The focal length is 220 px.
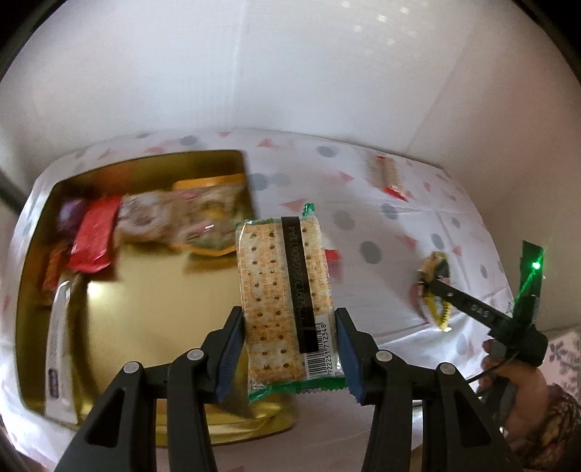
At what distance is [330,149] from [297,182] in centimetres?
12.0

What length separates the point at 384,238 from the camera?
0.282 meters

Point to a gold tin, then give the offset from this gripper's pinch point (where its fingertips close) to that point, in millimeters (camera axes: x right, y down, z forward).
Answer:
(145, 327), offset (-135, 37, 39)

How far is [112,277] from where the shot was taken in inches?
7.12

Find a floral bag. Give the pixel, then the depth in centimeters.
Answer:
(175, 218), 21.2 centimeters

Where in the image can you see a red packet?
[93,240]

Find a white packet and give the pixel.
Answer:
(58, 344)

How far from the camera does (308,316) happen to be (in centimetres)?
10.6

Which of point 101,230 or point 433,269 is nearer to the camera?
point 101,230

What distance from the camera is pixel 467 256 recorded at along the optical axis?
31.5cm

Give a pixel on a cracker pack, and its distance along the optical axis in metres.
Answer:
(286, 297), 0.109 metres

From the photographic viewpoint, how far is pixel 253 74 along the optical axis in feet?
0.845

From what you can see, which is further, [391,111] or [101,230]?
[391,111]

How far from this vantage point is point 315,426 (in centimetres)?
15.8

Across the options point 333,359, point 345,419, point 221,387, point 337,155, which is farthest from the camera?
point 337,155

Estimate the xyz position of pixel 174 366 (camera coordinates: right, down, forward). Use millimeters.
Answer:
(-41, 41, 64)

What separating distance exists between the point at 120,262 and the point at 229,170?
0.166 metres

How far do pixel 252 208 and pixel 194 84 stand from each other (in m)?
0.252

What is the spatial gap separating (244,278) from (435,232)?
341 millimetres

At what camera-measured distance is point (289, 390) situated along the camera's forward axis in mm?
97

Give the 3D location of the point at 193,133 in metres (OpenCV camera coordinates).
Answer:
(-0.160, -0.199, 0.310)

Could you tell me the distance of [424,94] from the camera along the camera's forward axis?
29.6 cm
